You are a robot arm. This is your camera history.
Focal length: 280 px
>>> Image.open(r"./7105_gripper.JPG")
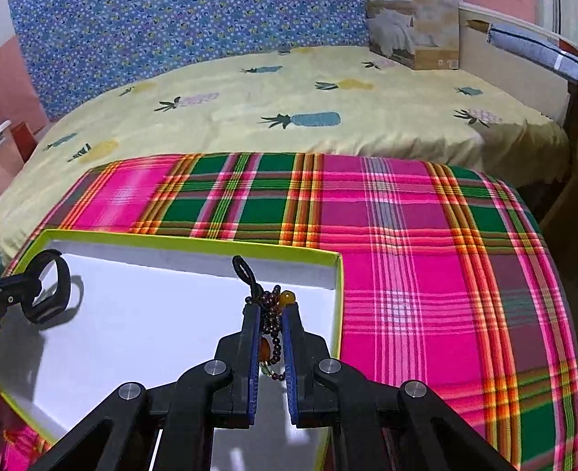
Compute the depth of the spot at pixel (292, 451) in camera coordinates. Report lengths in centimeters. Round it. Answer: 11
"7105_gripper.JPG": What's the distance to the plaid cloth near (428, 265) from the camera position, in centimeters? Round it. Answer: 18
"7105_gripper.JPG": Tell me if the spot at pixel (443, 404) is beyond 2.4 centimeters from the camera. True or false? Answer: True
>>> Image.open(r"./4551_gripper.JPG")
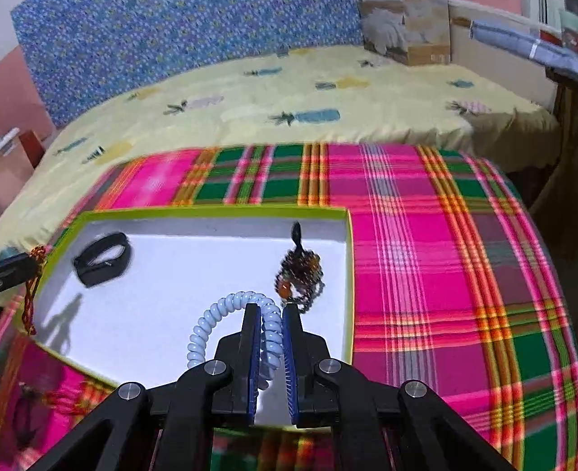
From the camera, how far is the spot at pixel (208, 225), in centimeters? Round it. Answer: 23
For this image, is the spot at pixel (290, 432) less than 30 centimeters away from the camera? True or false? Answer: True
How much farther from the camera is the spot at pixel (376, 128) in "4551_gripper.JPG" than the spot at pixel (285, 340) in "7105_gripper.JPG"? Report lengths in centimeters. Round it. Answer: 43
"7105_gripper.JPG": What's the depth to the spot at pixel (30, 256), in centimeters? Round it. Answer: 18
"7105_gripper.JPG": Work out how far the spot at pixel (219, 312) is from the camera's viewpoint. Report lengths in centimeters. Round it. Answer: 17
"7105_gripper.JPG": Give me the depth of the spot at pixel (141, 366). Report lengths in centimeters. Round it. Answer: 14
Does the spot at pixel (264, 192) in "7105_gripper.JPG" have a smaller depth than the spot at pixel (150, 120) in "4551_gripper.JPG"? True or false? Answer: True
